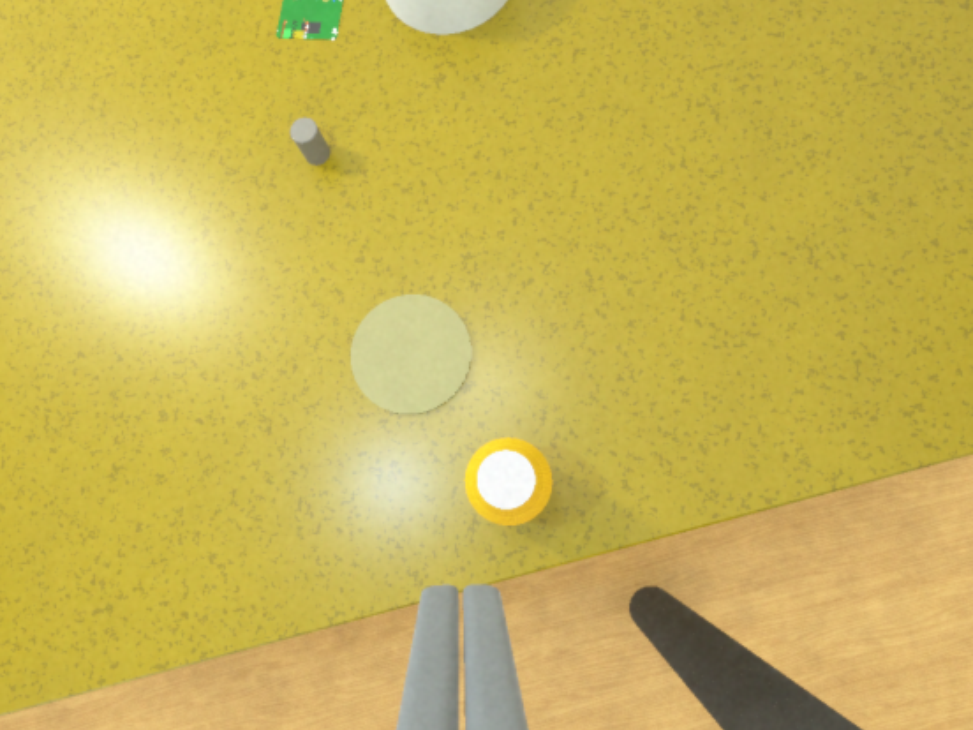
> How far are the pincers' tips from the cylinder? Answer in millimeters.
432 mm
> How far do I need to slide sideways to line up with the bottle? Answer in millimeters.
26 mm right
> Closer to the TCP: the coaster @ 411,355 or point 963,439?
the coaster
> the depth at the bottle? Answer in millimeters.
306 mm
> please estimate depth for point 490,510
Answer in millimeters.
328 mm
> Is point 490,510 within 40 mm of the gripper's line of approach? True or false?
false
